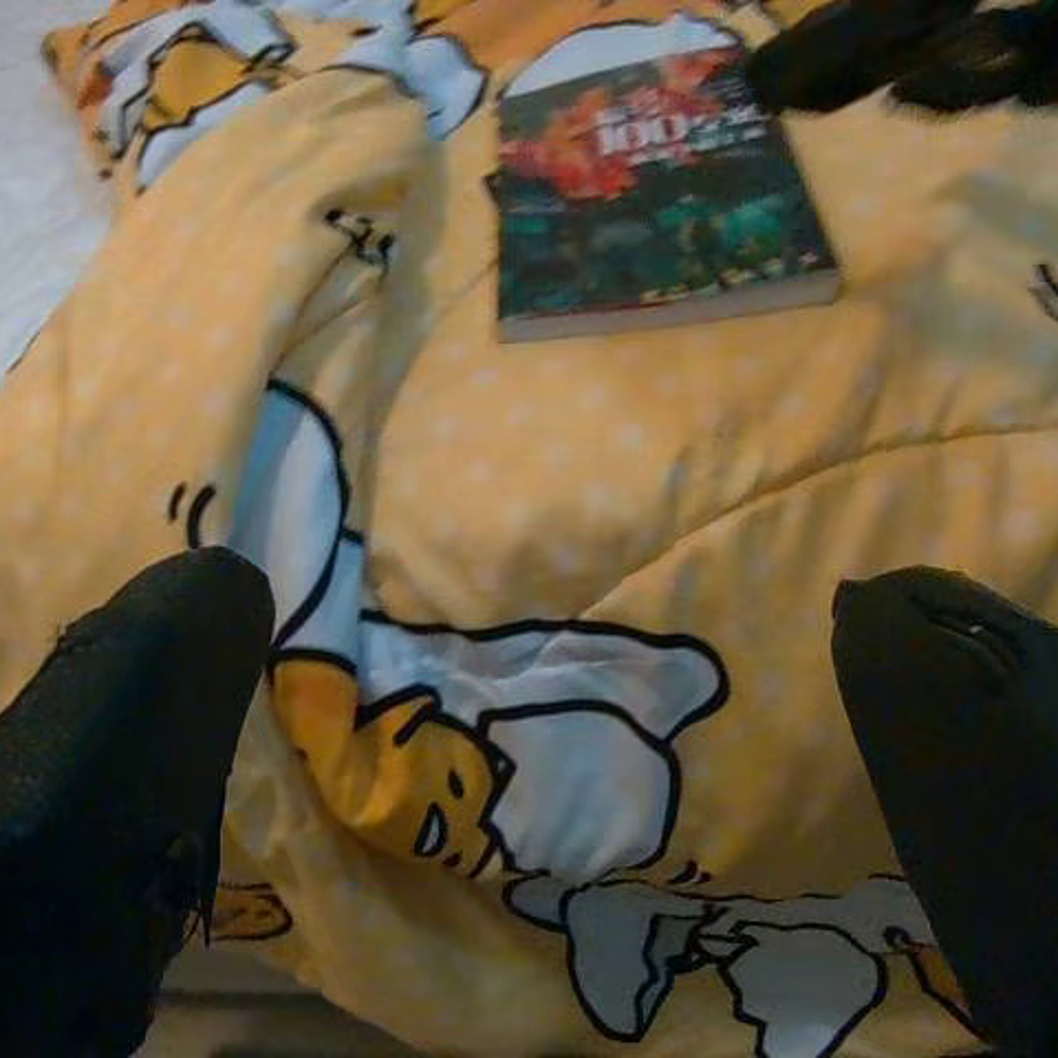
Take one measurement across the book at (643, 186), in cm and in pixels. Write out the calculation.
Actual size ≈ 13.7 cm
Edges: (499, 207), (793, 165)
Size in the image = √((793 − 499)² + (207 − 165)²) = 297 px
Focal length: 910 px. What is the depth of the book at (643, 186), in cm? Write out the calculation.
Depth = focal length × actual size ÷ size in the image = 910 × 13.7 ÷ 297 = 42.0 cm
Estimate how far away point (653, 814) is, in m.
0.378
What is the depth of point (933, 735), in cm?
8.3
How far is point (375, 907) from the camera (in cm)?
41.8
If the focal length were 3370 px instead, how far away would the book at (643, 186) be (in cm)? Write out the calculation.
Depth = focal length × actual size ÷ size in the image = 3370 × 13.7 ÷ 297 = 155.5 cm
